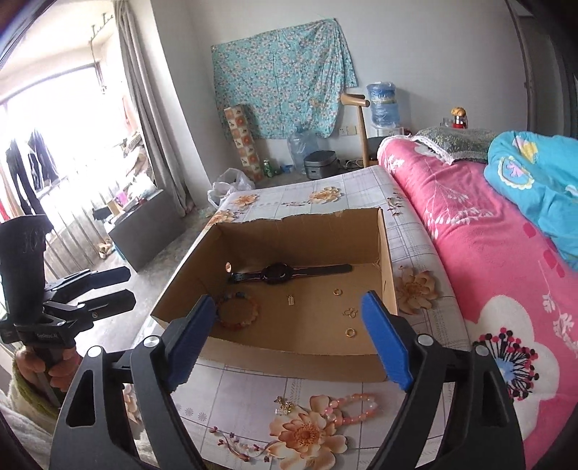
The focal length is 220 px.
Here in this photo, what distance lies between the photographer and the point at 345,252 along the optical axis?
377mm

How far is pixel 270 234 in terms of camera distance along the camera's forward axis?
0.392 meters

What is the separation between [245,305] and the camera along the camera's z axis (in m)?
0.374

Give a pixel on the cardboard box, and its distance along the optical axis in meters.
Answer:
[299,358], 0.184 meters

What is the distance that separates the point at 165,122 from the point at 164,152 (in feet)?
0.900

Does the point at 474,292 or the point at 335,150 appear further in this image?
the point at 335,150

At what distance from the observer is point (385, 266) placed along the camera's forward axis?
0.265m

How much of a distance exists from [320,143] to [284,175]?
483 millimetres

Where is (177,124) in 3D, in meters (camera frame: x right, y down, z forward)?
(-0.912, -0.960, 1.528)

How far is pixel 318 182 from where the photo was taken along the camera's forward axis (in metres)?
0.739

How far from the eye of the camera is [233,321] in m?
0.352

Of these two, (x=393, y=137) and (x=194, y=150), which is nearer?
(x=393, y=137)

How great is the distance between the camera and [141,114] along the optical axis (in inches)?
53.25

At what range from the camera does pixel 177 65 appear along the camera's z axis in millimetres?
1273

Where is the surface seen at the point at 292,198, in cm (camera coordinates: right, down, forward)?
(1.8, -12.6, 67.5)

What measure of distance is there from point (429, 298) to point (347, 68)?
2044 mm

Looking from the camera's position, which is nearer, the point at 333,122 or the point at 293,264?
the point at 293,264

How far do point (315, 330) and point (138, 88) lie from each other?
2.115 m
